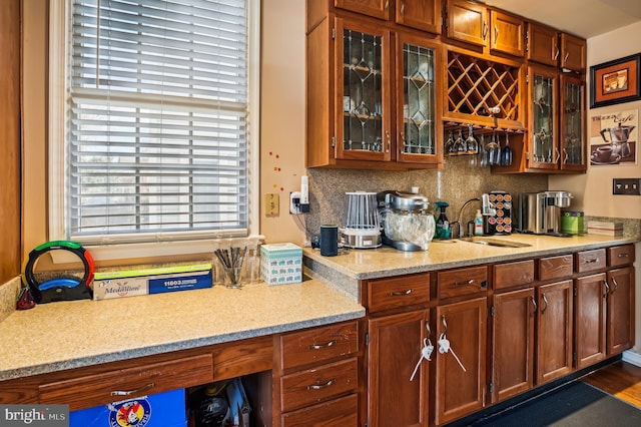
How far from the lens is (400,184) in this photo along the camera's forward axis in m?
2.45

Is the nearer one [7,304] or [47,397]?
[47,397]

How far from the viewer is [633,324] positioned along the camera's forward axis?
2693mm

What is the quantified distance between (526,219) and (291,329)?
2427 millimetres

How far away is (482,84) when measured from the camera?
2504 mm

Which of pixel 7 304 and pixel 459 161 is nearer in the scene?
pixel 7 304

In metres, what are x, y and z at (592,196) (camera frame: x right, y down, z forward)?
(2.27, -0.14, 2.94)

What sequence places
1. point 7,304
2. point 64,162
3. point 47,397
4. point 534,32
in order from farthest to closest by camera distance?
point 534,32 > point 64,162 > point 7,304 > point 47,397

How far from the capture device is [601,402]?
2225 mm

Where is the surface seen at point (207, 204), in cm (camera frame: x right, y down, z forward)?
(-61, -5, 191)

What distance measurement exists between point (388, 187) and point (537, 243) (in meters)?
1.08

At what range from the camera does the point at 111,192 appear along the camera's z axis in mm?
1715

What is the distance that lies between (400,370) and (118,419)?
1155mm

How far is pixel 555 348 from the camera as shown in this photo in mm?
2232

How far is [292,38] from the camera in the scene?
2.07m

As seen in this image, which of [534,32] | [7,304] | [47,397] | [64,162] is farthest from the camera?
[534,32]

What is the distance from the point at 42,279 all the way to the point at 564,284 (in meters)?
2.90

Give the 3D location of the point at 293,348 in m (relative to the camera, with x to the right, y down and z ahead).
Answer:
(-0.10, 0.52, 1.35)

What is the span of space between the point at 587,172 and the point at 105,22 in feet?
11.7

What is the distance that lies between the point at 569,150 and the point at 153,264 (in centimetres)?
317

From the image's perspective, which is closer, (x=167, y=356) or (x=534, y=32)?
(x=167, y=356)

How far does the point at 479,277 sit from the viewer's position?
6.18 ft

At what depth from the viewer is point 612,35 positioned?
9.08 ft
